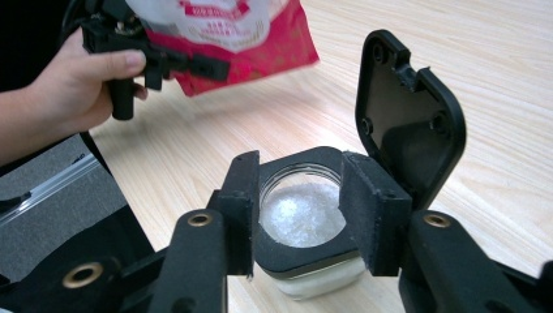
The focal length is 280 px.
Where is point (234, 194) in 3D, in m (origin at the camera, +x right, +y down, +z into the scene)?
(-0.011, 0.010, 0.076)

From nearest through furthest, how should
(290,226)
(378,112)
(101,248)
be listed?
(378,112) → (290,226) → (101,248)

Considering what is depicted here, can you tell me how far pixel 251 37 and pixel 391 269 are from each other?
25.2 cm

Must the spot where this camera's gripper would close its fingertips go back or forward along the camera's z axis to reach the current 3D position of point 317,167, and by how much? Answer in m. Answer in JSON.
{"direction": "forward", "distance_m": 0.075}

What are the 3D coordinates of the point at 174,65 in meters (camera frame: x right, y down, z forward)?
(-0.101, -0.089, 0.279)

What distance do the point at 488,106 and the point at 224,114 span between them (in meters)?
0.291

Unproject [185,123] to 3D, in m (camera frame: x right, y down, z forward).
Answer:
(-0.114, -0.042, 0.359)

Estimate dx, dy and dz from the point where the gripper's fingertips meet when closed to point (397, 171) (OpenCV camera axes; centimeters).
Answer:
(5.5, 0.1, 3.7)

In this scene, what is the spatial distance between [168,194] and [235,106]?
13.7 centimetres

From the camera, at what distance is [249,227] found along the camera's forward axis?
0.250 ft

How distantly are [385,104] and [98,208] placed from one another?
3.999ft

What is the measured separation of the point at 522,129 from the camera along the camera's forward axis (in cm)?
26.7

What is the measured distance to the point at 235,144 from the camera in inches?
12.68

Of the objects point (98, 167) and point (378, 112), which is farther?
point (98, 167)

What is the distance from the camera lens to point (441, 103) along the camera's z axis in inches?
3.82

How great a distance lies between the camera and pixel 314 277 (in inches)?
6.62

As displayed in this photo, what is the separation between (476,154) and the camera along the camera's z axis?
260mm

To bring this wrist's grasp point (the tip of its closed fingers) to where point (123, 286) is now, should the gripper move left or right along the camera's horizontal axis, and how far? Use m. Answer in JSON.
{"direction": "left", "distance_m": 0.042}

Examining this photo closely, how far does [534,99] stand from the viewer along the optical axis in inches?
11.25

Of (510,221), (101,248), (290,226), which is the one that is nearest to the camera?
(290,226)

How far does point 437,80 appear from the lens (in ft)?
0.326

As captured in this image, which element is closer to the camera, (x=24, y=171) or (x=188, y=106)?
(x=188, y=106)

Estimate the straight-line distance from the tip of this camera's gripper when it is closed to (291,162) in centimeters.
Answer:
7.7

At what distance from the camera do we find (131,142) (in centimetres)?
35.5

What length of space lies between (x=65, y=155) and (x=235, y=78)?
4.411 feet

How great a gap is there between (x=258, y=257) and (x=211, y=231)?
0.315 feet
